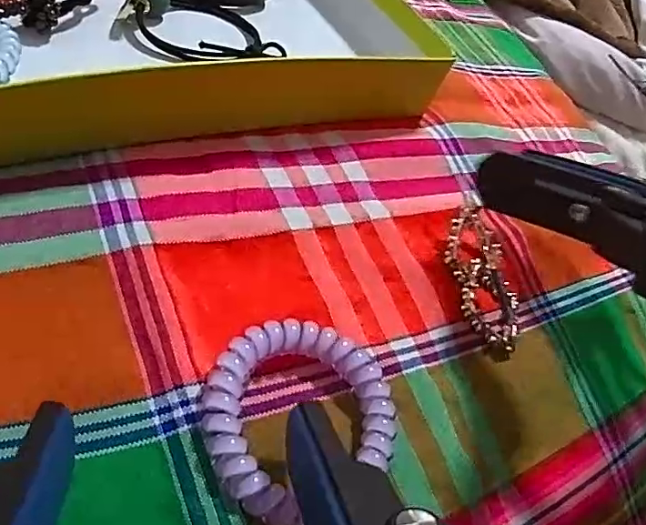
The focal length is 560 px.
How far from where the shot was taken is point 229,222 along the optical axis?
163mm

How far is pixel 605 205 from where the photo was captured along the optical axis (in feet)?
0.451

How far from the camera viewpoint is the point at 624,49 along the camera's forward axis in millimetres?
612

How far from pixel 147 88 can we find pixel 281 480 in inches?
4.40

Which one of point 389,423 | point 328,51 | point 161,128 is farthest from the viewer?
point 328,51

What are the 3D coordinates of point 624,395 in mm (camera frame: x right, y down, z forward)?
(120, 49, 191)

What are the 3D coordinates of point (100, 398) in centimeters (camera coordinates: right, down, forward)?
(-5.1, 3.2, 12.0)

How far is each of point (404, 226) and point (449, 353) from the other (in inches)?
1.86

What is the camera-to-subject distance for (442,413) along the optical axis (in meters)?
0.155

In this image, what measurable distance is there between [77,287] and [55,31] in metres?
0.118

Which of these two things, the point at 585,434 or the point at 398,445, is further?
the point at 585,434

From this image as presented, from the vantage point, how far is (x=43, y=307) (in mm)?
126

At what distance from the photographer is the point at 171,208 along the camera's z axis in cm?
15.7

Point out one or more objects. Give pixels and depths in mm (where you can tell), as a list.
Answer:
- yellow tray (50, 128): 141 mm
- purple coil hair tie (300, 365)

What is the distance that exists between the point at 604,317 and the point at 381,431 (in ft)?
0.421

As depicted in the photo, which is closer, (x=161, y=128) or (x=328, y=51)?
(x=161, y=128)

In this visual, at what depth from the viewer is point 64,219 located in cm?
14.2

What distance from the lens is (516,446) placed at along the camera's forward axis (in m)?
0.158
